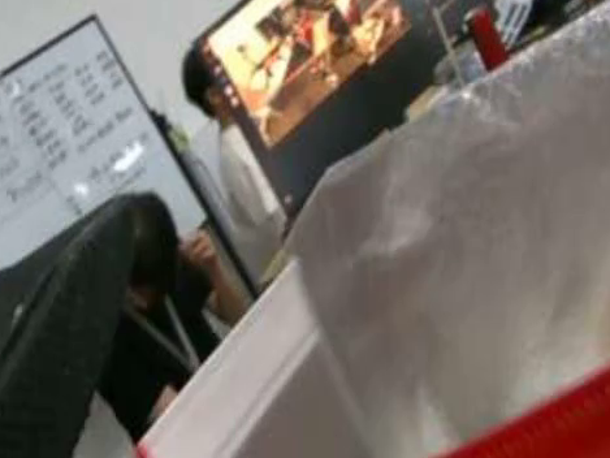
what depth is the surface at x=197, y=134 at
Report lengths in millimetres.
3117 millimetres
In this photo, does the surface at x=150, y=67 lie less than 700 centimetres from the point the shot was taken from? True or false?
true
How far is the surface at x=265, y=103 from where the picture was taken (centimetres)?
140 centimetres
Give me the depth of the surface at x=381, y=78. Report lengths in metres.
1.44 metres
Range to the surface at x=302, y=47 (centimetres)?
142 centimetres
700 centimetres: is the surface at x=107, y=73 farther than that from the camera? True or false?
false
